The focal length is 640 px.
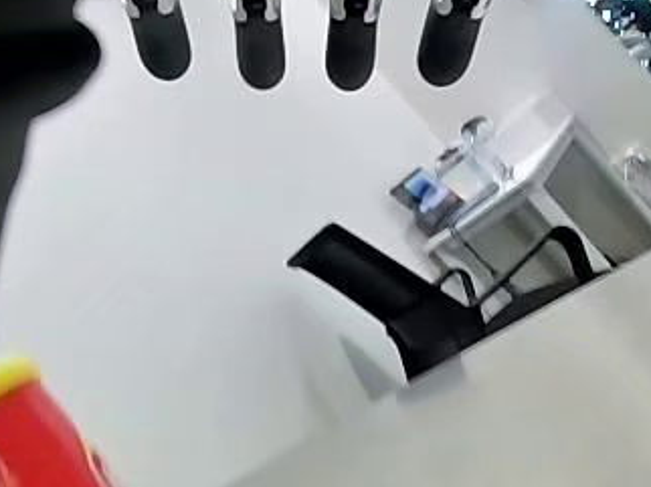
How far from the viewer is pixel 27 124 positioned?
0.06 meters

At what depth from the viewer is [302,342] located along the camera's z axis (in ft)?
4.59

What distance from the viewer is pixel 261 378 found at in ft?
4.27

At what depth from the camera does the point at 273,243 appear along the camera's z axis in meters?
1.48

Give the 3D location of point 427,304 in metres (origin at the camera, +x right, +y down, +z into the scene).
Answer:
(0.191, 0.112, 1.218)

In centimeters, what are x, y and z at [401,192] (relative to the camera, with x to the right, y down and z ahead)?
(21.5, -14.5, 181.5)

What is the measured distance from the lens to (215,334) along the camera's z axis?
1287mm

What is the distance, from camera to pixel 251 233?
57.38 inches

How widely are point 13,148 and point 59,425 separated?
0.383 ft

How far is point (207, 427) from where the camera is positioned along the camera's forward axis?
1.19 meters

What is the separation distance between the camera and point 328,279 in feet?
4.21

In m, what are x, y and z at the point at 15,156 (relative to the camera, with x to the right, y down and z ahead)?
(-0.028, -0.008, 0.056)

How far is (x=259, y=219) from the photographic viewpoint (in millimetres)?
1489
